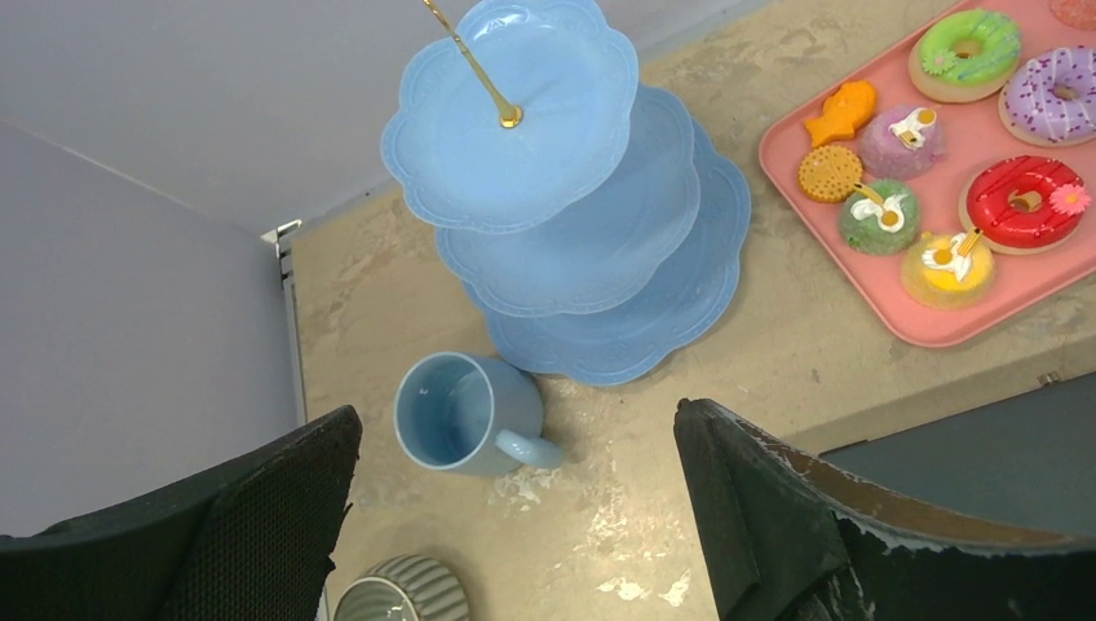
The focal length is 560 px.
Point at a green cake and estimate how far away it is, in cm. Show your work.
Location: (880, 227)
Edge pixels: (880, 180), (880, 254)
Size in pixels = 254 − 180 = 74 px
True size ≈ 5.3 cm
Depth = focal length × true size ÷ size in pixels = 560 × 5.3 ÷ 74 = 40.1 cm
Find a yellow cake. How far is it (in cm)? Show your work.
Location: (945, 274)
Edge pixels: (948, 234), (948, 308)
Size in pixels = 308 − 234 = 74 px
True size ≈ 5.1 cm
Depth = focal length × true size ÷ size in pixels = 560 × 5.1 ÷ 74 = 38.6 cm
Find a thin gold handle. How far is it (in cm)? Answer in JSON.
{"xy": [508, 110], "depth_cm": 31.6}
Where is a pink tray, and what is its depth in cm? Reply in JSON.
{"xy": [1037, 274], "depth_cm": 37.7}
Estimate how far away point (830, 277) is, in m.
0.430
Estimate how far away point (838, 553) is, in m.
0.072
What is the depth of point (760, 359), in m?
0.433
